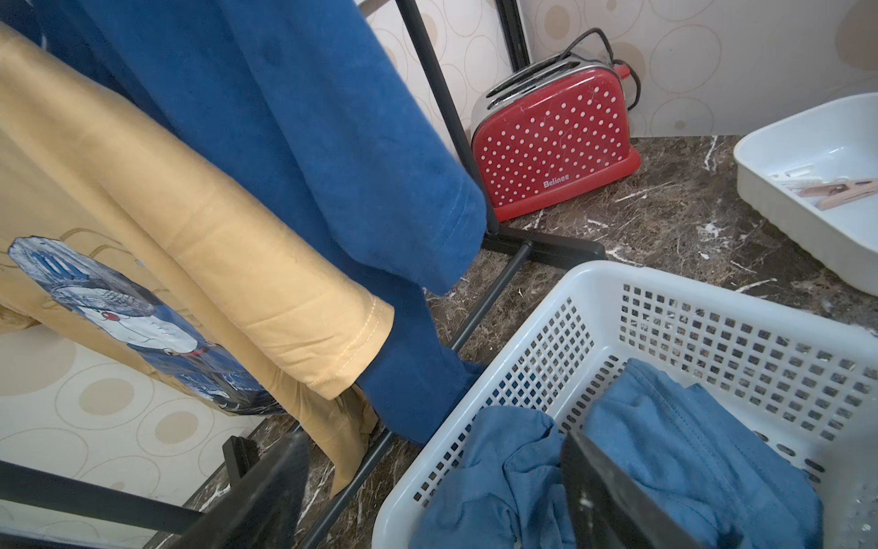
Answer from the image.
Q1. To get my fingers lined up with the white tray located at (788, 367), which way and how far do I move sideways?
A1. Right by 272 millimeters

Q2. how far is the white tray located at (788, 367) in front of gripper along the direction its pointing
A2. 118 millimeters

